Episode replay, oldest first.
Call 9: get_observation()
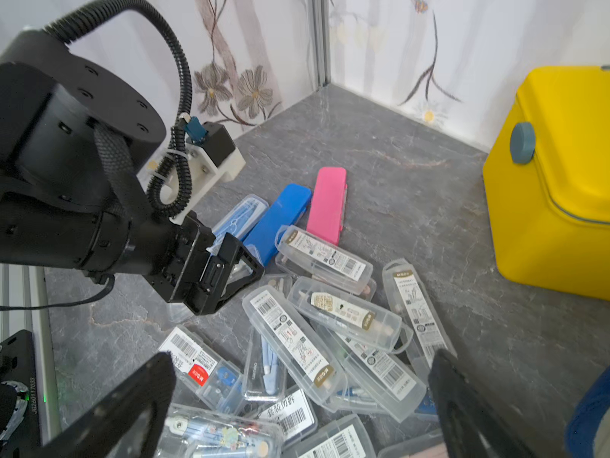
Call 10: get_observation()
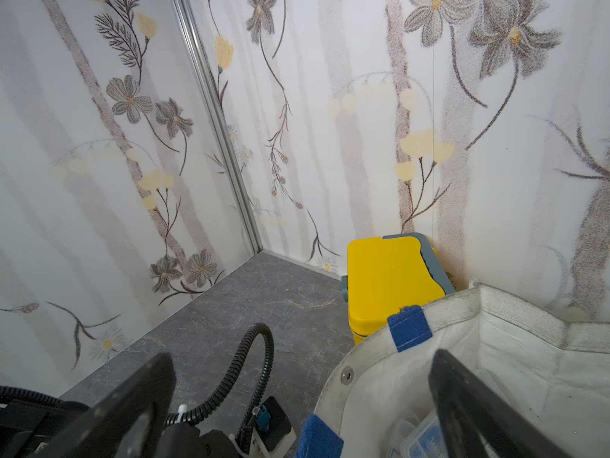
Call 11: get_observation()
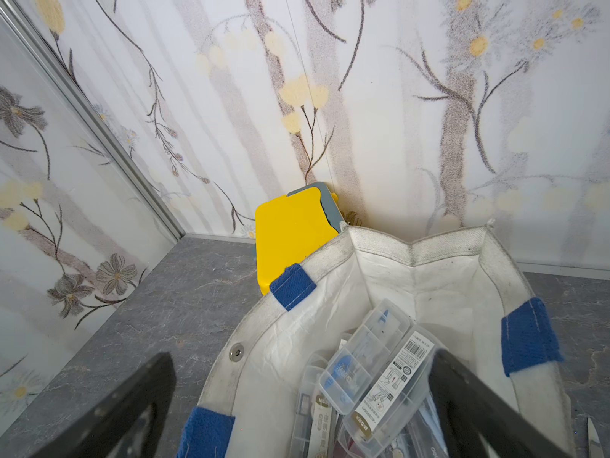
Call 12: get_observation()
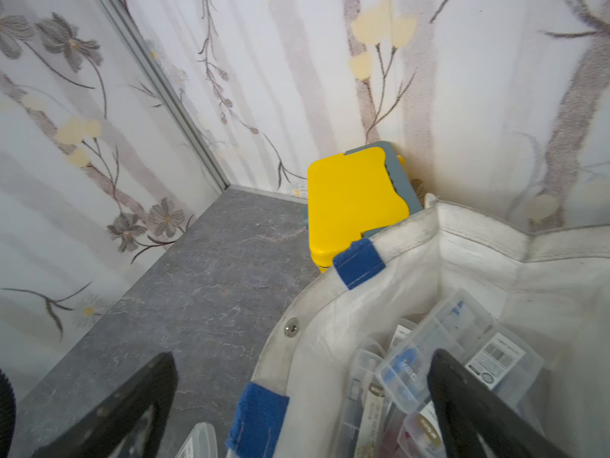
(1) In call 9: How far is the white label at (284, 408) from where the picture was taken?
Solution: 267 mm
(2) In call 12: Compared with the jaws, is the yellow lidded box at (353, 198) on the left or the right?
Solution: right
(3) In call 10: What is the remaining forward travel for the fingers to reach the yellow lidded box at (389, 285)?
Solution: 270 mm
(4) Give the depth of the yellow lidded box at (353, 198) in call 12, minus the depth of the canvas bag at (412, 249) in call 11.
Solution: 154 mm
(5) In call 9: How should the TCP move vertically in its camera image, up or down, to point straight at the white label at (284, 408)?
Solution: down
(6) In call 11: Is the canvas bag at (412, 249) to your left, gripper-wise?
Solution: no
